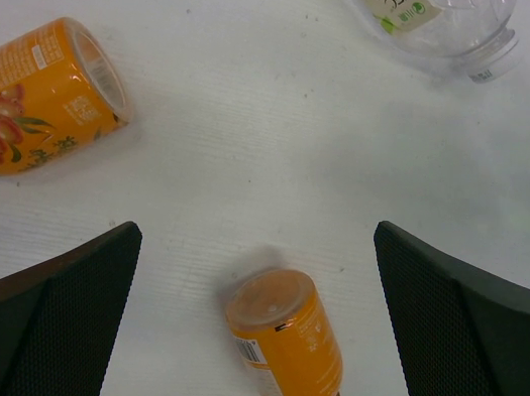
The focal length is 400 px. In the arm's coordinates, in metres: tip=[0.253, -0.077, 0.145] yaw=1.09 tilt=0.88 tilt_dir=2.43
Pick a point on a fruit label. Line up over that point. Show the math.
Fruit label: pixel (396, 1)
Going straight down, the gripper lands at: (208, 221)
Error right in the picture: about 0.118 m
Error up in the picture: about 0.150 m
Picture right, in the arm's axes = (cos(yaw), sin(yaw)) = (cos(1.09), sin(1.09)) = (0.462, 0.887)
Picture up, in the arm's axes = (-sin(yaw), cos(yaw)) = (-0.887, 0.462)
Move = error right * picture right + error up * picture up = 0.118 * (0.462, 0.887) + 0.150 * (-0.887, 0.462) = (-0.079, 0.174) m
New position = tip + move = (0.253, -0.077) + (-0.079, 0.174) = (0.174, 0.097) m
Distance to move = sqrt((-0.079)^2 + 0.174^2) = 0.191 m
Lined up to begin with (within 0.02 m)? 0.191 >= 0.02, so no
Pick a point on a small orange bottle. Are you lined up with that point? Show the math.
Small orange bottle: pixel (278, 320)
Going straight down, the gripper lands at: (208, 221)
Error right in the picture: about 0.034 m
Error up in the picture: about -0.054 m
Picture right, in the arm's axes = (cos(yaw), sin(yaw)) = (cos(1.09), sin(1.09)) = (0.462, 0.887)
Picture up, in the arm's axes = (-sin(yaw), cos(yaw)) = (-0.887, 0.462)
Move = error right * picture right + error up * picture up = 0.034 * (0.462, 0.887) + (-0.054) * (-0.887, 0.462) = (0.064, 0.005) m
New position = tip + move = (0.253, -0.077) + (0.064, 0.005) = (0.317, -0.072) m
Distance to move = sqrt(0.064^2 + 0.005^2) = 0.064 m
Lined up (within 0.02 m)? 0.064 >= 0.02, so no
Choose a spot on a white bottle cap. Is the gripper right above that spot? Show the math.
White bottle cap: pixel (502, 56)
Going straight down, the gripper lands at: (208, 221)
Error right in the picture: about 0.193 m
Error up in the picture: about 0.116 m
Picture right, in the arm's axes = (cos(yaw), sin(yaw)) = (cos(1.09), sin(1.09)) = (0.462, 0.887)
Picture up, in the arm's axes = (-sin(yaw), cos(yaw)) = (-0.887, 0.462)
Move = error right * picture right + error up * picture up = 0.193 * (0.462, 0.887) + 0.116 * (-0.887, 0.462) = (-0.014, 0.225) m
New position = tip + move = (0.253, -0.077) + (-0.014, 0.225) = (0.239, 0.148) m
Distance to move = sqrt((-0.014)^2 + 0.225^2) = 0.225 m
Lined up (within 0.02 m)? 0.225 >= 0.02, so no
